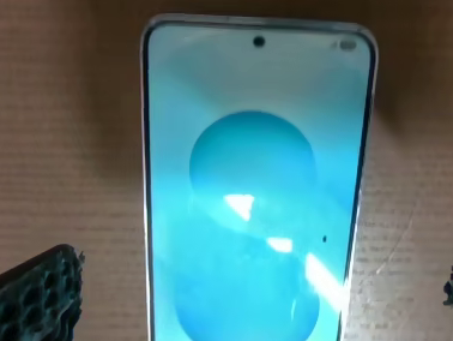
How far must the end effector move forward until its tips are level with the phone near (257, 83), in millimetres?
38
